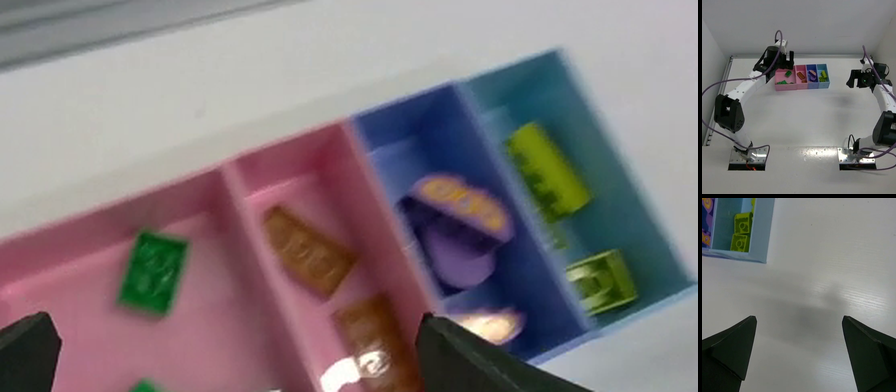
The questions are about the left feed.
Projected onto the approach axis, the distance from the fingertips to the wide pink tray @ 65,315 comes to 132 millimeters.
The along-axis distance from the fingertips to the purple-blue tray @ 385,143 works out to 246 millimeters.
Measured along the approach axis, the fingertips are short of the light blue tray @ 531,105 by 264 millimeters.
